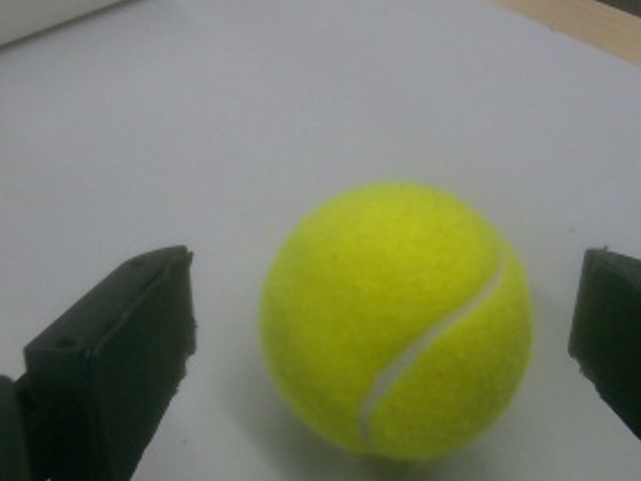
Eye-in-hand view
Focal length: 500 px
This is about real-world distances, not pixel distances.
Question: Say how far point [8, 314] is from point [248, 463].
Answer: around 9.8 centimetres

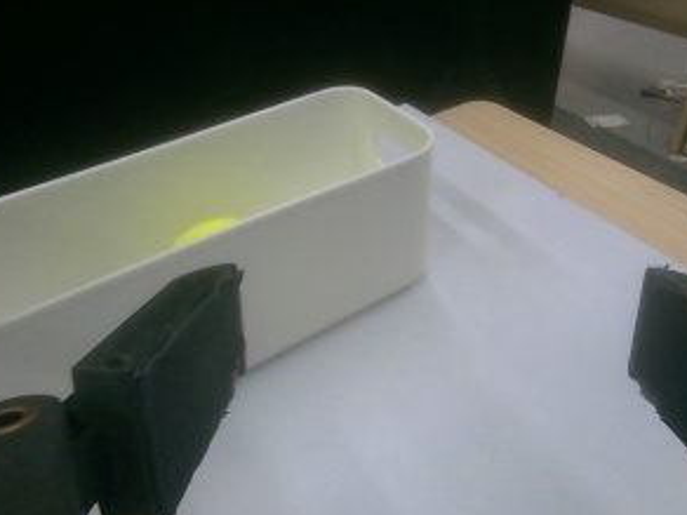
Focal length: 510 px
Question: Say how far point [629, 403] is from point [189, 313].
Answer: around 23.6 centimetres

